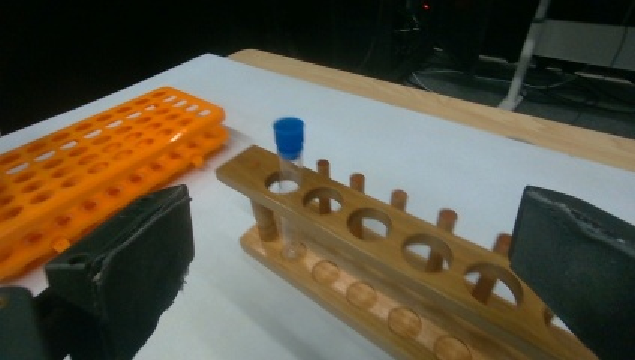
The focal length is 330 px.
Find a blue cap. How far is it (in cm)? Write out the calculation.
Position in the image: (289, 125)
Opposite edges: (288, 117), (288, 159)
Size in pixels = 159 - 117 = 42 px
True size ~ 2.2 cm
Depth = focal length * true size / size in pixels = 330 * 2.2 / 42 = 17.3 cm
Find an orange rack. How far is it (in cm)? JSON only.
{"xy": [75, 174], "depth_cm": 27.9}
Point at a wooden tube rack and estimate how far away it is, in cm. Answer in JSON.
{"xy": [393, 302], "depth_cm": 20.7}
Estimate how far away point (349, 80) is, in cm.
53.7
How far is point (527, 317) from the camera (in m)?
0.125
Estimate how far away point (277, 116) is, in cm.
42.6
